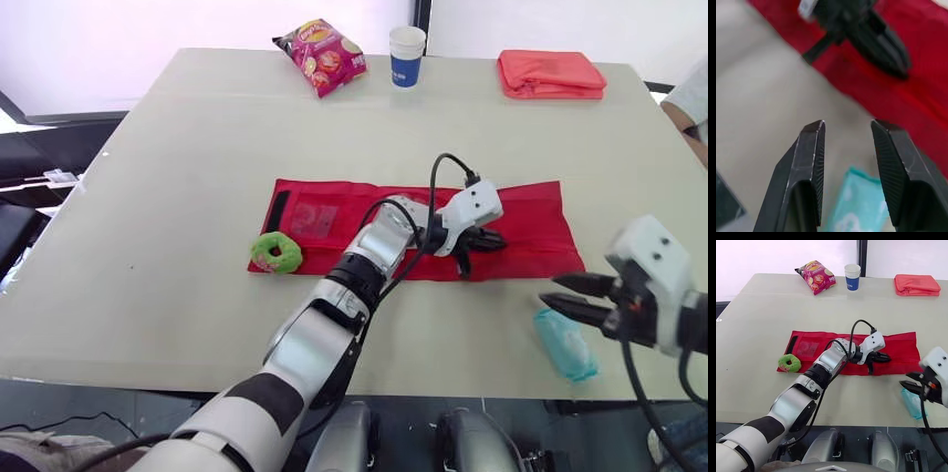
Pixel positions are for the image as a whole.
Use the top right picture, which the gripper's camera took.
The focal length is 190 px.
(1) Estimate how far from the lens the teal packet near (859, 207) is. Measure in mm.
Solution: roughly 162 millimetres
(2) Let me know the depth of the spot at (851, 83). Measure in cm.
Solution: roughly 21.7 centimetres
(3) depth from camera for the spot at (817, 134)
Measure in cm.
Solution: roughly 7.4 centimetres
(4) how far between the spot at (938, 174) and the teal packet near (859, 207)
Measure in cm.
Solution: roughly 12.0 centimetres
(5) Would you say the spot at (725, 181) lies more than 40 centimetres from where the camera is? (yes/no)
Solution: no
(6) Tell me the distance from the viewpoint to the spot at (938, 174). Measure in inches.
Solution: roughly 2.3 inches
